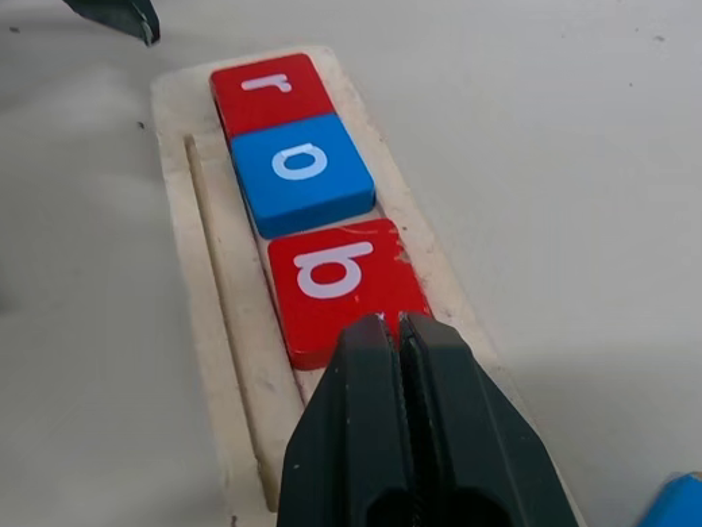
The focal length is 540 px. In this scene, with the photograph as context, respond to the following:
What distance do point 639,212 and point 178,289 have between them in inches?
4.66

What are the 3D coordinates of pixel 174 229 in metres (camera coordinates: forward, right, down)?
(0.135, -0.045, -0.009)

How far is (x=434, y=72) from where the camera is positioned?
175 millimetres

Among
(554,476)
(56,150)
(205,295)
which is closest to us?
(554,476)

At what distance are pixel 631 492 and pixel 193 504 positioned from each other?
0.267ft

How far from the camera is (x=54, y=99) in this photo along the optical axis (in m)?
0.171

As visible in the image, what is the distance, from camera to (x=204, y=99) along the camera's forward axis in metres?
0.164

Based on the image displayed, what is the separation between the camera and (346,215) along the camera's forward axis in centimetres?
13.6

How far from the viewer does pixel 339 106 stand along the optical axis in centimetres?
16.2

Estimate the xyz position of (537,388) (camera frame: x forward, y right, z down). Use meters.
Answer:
(0.110, 0.039, 0.026)

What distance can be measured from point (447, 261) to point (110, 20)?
0.098 m

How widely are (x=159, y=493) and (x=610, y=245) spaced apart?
0.117 meters

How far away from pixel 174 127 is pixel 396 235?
0.079m

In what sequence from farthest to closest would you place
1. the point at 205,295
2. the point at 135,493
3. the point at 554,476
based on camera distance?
the point at 205,295
the point at 135,493
the point at 554,476

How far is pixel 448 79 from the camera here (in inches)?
6.81

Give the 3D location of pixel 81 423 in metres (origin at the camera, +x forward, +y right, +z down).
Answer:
(0.107, -0.056, 0.033)

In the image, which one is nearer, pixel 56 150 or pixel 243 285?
pixel 243 285

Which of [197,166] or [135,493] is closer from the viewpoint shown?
[135,493]

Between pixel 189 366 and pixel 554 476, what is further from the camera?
pixel 189 366

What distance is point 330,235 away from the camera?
0.123 meters

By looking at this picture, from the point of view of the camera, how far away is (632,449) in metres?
0.103

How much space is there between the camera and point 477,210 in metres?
0.140

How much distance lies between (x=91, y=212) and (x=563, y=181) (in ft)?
0.420
